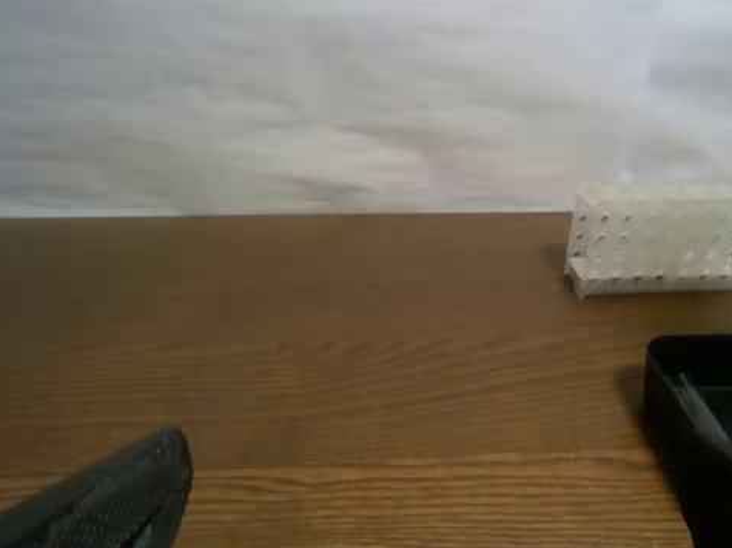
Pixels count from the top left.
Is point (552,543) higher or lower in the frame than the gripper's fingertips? Point (552,543) is lower in the frame.
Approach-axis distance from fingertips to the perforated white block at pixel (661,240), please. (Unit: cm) 35.5 cm ahead.
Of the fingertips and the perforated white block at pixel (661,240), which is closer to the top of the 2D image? The perforated white block at pixel (661,240) is closer to the top edge than the fingertips.
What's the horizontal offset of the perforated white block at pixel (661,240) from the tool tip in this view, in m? Probably 0.200 m to the right.
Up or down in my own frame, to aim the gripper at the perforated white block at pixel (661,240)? Shift down.
